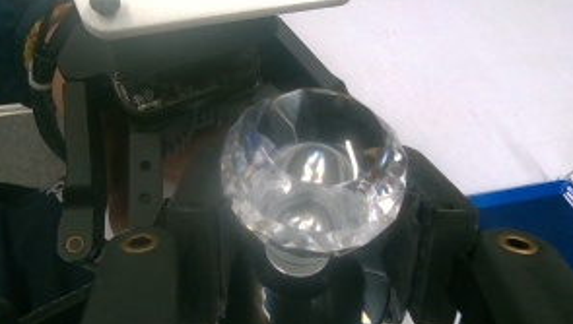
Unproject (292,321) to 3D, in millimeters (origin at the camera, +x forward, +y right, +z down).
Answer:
(90, 1, 34)

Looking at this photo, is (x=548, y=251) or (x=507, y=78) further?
(x=507, y=78)

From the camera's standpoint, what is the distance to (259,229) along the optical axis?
7.2cm

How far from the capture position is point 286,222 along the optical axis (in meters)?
0.072

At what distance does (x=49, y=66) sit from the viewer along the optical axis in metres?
0.187

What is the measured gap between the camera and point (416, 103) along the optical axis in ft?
1.056

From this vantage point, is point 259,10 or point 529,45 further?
point 529,45

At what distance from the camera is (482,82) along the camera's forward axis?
1.127ft

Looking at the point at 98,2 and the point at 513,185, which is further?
the point at 513,185

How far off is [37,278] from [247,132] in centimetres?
23.6

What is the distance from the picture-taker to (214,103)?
0.144 meters

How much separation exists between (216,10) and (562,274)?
0.077 meters

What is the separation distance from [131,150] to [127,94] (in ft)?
0.057

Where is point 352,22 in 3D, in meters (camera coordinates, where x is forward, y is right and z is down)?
(0.389, 0.060, -0.128)

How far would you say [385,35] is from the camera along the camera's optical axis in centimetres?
37.8

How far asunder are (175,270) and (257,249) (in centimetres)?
2.6

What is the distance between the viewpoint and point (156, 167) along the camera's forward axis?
0.131 meters

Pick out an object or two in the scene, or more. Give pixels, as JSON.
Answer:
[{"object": "clear faceted knob", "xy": [311, 167]}]
